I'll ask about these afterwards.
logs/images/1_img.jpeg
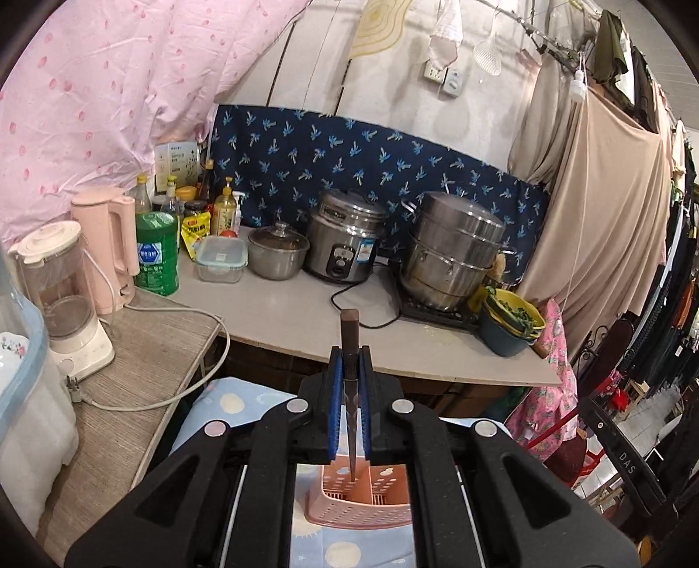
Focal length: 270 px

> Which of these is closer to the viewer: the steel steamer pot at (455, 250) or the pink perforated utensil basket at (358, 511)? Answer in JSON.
{"answer": "pink perforated utensil basket"}
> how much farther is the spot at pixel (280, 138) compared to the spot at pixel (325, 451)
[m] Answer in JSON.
{"answer_m": 0.818}
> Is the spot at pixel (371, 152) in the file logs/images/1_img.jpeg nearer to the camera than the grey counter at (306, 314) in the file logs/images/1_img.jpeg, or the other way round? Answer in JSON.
{"answer": "grey counter at (306, 314) in the file logs/images/1_img.jpeg"}
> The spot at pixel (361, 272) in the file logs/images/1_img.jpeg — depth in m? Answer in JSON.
{"answer_m": 0.846}
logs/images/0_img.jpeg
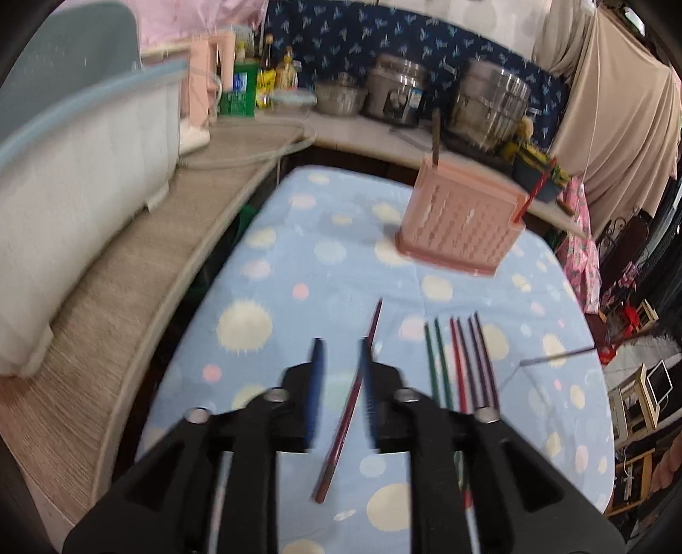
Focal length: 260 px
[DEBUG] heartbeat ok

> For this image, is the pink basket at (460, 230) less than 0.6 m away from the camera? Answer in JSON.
{"answer": true}
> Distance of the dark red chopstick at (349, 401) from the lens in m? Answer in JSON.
{"answer_m": 0.233}
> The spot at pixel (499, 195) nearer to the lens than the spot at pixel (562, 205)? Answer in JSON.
{"answer": true}
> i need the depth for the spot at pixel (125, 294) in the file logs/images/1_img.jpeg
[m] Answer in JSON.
{"answer_m": 0.433}
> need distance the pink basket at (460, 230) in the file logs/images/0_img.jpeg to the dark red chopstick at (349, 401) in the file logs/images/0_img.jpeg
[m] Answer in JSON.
{"answer_m": 0.268}
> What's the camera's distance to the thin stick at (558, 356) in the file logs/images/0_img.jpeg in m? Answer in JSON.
{"answer_m": 0.301}
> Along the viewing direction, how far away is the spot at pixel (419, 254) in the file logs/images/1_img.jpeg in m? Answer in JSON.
{"answer_m": 0.758}
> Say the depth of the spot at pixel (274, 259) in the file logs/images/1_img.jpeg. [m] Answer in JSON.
{"answer_m": 0.738}
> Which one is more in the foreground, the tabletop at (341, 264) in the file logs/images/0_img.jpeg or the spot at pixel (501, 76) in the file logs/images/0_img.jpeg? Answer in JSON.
{"answer": "tabletop at (341, 264) in the file logs/images/0_img.jpeg"}
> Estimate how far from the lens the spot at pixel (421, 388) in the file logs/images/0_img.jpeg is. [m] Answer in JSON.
{"answer_m": 0.252}
